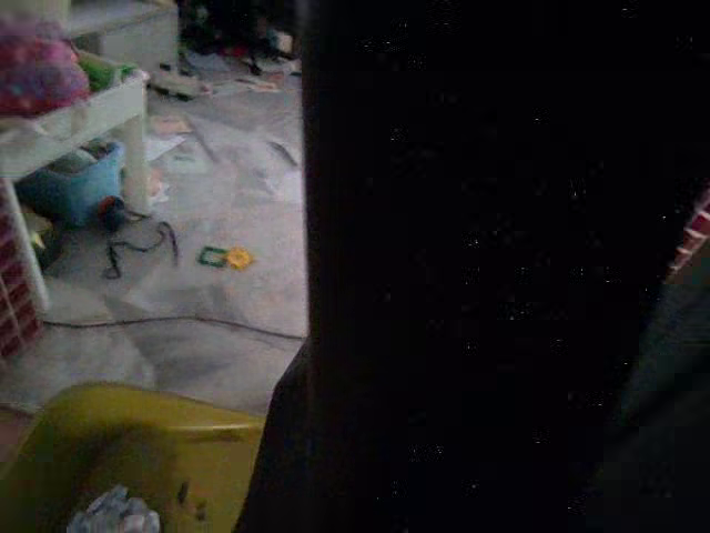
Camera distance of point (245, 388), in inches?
around 37.2 in
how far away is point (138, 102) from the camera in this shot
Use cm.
around 107.3 cm
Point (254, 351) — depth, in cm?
around 101.9 cm
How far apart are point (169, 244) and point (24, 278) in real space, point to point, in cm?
around 40.3 cm
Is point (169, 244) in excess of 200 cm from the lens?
no
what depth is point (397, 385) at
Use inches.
around 2.2 in
